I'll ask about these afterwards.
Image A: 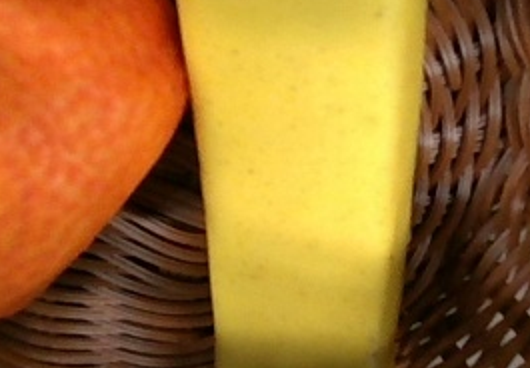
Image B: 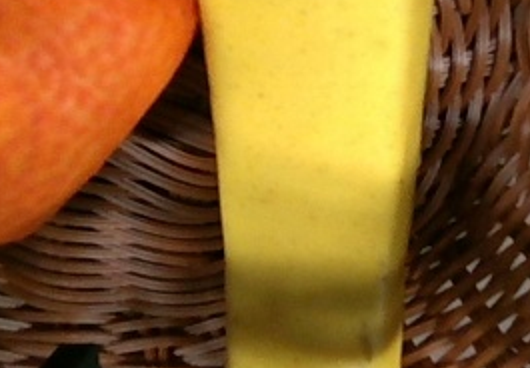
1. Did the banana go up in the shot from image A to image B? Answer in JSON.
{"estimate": "yes"}
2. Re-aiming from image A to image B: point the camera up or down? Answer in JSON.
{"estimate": "down"}
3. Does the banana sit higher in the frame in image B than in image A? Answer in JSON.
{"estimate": "yes"}
